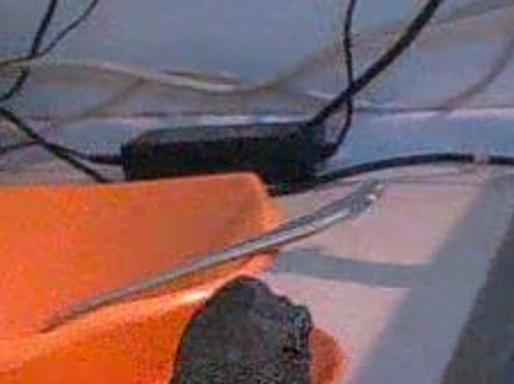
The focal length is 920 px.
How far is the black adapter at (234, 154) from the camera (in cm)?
59.0
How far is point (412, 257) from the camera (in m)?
0.440
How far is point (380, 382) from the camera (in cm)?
31.4
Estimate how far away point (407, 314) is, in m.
0.371
